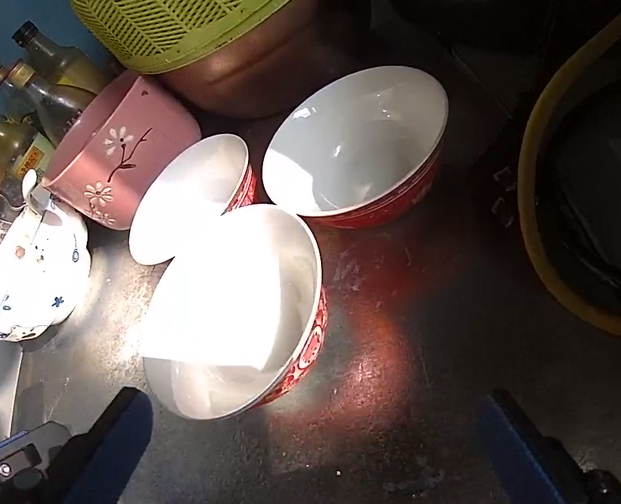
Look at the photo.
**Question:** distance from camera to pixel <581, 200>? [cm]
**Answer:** About 16.4 centimeters.

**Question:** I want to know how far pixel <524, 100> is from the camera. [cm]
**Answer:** About 17.4 centimeters.

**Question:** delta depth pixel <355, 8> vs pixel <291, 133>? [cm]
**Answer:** About 4.8 centimeters.

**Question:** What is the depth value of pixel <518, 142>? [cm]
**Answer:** About 16.9 centimeters.

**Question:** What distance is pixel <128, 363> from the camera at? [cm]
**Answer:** About 29.1 centimeters.

